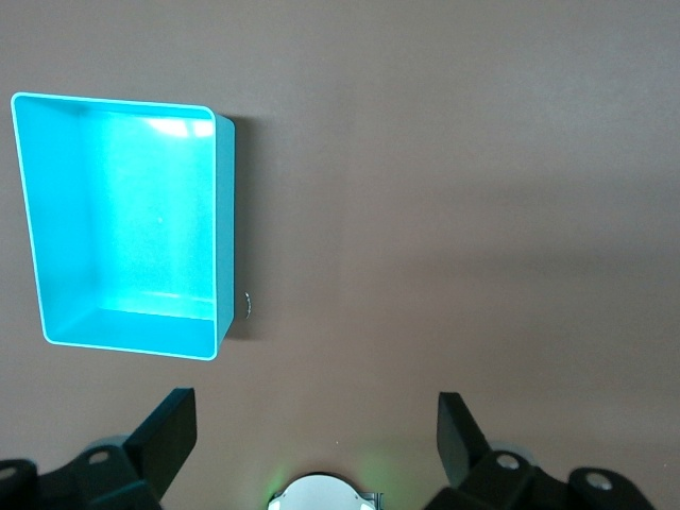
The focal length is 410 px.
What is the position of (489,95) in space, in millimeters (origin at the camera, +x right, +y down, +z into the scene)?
(190, -214, 532)

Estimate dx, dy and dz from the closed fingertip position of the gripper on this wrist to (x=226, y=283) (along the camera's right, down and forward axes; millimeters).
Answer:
(-155, -29, 422)

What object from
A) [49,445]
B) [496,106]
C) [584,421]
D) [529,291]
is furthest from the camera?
[49,445]

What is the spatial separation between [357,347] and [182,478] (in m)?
0.410

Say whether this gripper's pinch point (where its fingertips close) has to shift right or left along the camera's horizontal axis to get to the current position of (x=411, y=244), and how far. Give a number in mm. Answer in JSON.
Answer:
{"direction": "right", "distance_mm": 108}

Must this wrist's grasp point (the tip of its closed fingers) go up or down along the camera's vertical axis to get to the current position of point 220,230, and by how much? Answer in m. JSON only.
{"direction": "up", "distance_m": 0.101}

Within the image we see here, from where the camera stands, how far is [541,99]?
0.530m

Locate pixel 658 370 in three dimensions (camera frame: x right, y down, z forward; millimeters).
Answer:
(482, 169, 624)

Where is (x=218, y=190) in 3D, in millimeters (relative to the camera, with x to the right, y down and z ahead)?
(-157, -87, 517)

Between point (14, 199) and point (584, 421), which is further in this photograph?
point (584, 421)

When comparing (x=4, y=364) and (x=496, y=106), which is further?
(x=4, y=364)

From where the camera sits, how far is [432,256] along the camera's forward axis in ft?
1.950

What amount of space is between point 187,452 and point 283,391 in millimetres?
549

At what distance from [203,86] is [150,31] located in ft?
0.308

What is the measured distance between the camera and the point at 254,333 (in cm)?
64.4

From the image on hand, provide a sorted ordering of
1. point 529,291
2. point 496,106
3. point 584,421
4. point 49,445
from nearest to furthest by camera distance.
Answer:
point 496,106 → point 529,291 → point 584,421 → point 49,445

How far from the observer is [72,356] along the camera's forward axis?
673 millimetres

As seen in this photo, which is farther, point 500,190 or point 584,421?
point 584,421

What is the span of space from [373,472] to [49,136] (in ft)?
2.318

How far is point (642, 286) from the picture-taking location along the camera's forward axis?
59.0 cm

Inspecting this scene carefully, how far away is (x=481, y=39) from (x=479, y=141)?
12.4 cm

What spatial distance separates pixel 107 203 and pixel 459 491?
0.645 meters

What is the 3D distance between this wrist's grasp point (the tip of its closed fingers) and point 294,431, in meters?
0.577

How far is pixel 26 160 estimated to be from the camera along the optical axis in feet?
1.657

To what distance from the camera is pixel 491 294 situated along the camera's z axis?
60.5 cm

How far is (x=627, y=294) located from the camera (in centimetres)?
59.4

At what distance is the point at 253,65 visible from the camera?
0.537m
